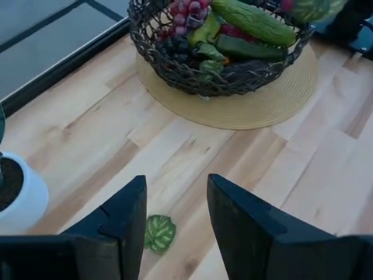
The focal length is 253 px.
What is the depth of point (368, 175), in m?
0.398
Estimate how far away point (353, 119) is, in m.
0.451
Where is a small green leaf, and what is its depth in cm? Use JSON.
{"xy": [157, 233], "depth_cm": 34.1}
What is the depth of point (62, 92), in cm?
48.2
